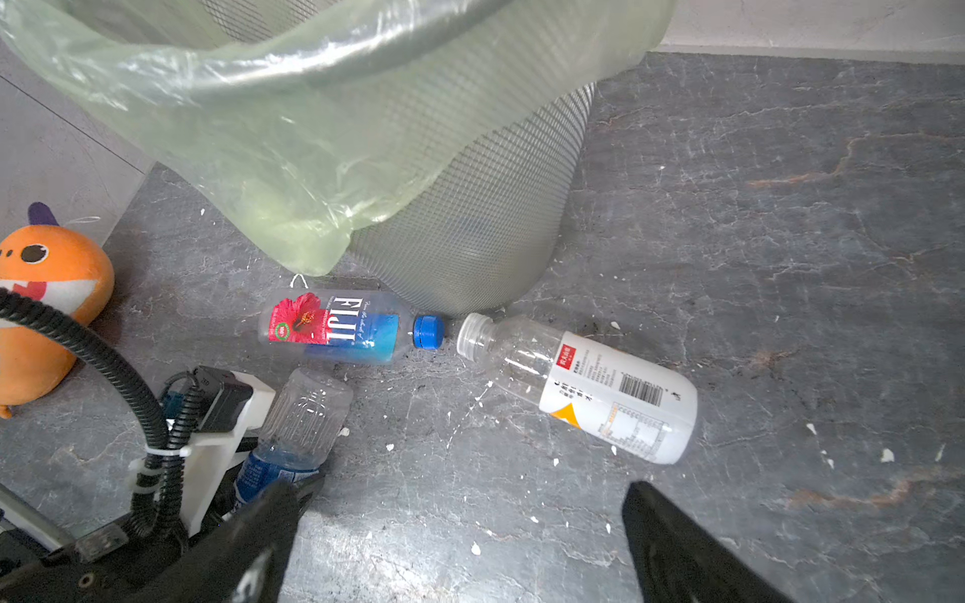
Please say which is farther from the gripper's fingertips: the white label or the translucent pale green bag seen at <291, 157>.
white label
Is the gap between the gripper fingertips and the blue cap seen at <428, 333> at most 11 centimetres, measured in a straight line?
Nope.
